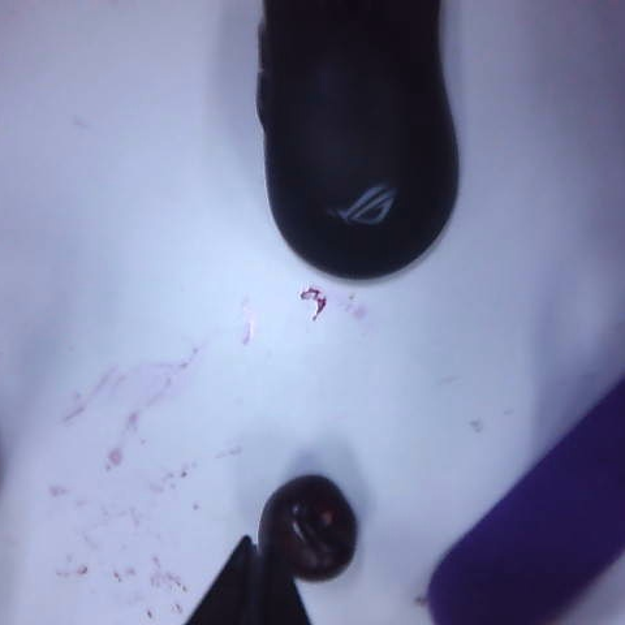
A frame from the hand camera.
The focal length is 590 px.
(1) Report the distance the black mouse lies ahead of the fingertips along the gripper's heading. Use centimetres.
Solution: 13 cm.
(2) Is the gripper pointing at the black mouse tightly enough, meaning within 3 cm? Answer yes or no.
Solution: No.
